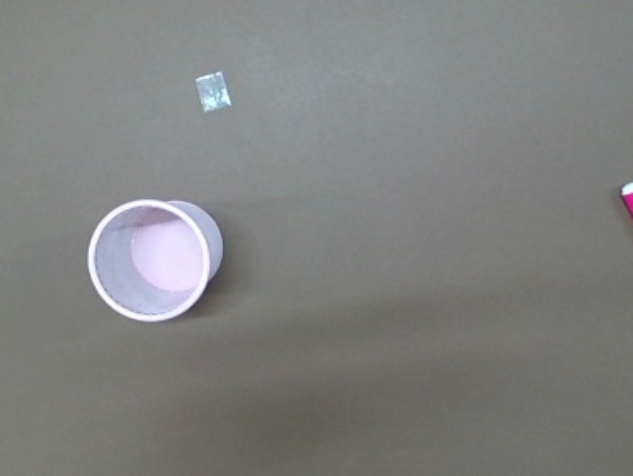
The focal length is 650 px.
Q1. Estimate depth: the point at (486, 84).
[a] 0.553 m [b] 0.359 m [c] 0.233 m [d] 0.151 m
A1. [a]

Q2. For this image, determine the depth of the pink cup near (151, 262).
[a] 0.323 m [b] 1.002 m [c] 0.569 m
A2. [c]

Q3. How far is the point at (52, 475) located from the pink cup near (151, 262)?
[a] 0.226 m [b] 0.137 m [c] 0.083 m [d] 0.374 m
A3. [a]

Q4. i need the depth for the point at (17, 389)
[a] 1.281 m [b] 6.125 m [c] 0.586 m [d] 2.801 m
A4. [c]

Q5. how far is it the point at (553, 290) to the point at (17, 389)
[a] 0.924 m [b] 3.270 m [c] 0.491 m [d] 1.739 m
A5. [c]

